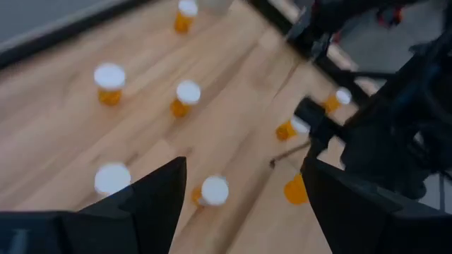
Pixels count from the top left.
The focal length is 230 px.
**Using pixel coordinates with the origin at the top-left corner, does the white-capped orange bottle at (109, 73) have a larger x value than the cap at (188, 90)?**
no

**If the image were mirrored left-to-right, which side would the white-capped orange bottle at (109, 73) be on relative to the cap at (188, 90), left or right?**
right

